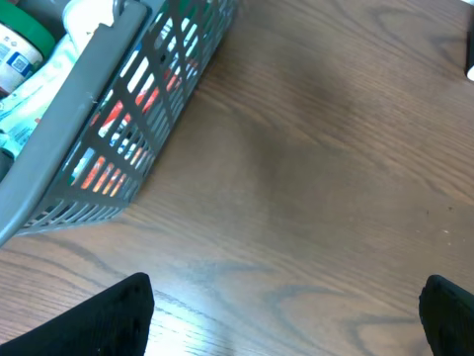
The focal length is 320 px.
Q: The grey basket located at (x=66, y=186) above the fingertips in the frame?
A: Yes.
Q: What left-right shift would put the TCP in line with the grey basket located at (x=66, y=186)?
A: 0.132 meters left.
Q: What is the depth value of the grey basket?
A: Estimated at 0.195 meters.
